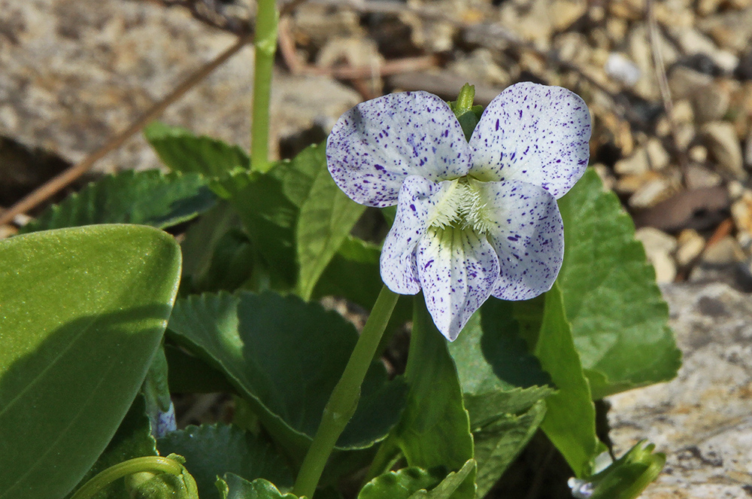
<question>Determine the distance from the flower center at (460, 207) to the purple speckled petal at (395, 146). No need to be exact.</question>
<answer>10 millimeters</answer>
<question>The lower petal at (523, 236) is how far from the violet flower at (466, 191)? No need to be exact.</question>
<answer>7 millimeters</answer>
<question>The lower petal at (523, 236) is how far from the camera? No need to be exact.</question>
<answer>120 millimeters</answer>
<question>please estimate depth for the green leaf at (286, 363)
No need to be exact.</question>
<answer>158 millimeters</answer>
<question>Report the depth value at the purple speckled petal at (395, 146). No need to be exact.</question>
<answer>117 millimeters</answer>
